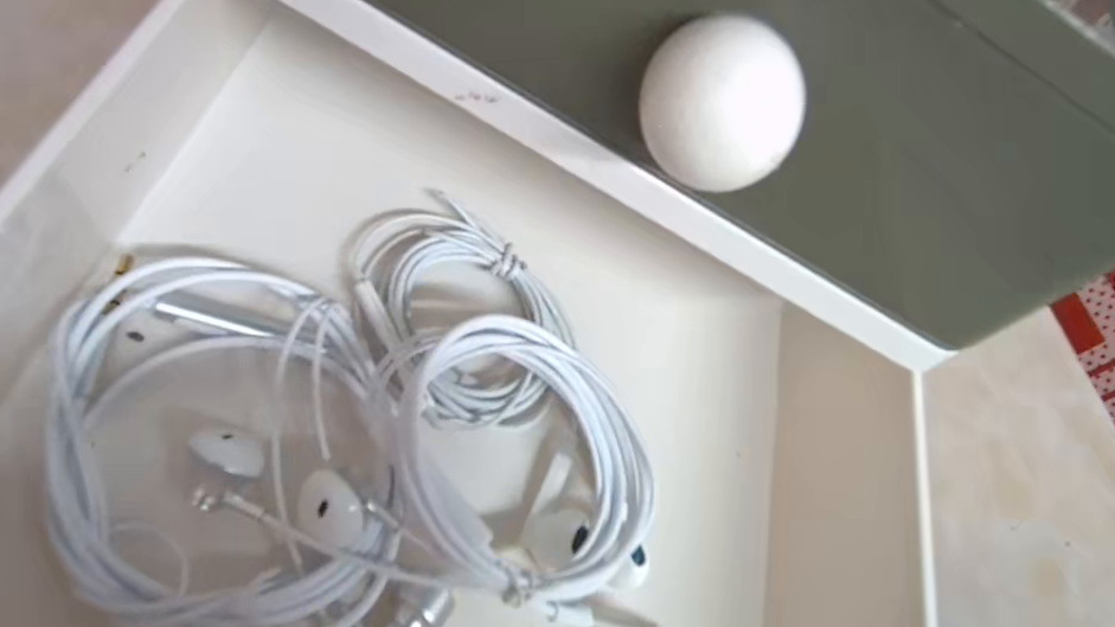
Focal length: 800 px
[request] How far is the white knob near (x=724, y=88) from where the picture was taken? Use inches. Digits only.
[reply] 5.2
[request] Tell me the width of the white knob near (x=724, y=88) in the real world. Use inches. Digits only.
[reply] 1.1
